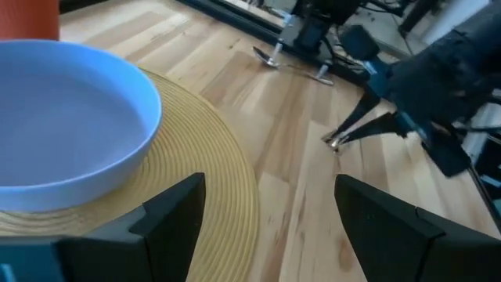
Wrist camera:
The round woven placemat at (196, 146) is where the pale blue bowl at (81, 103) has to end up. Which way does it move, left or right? right
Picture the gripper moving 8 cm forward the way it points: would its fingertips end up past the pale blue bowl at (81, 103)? no
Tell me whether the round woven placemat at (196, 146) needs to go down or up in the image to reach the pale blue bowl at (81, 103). up
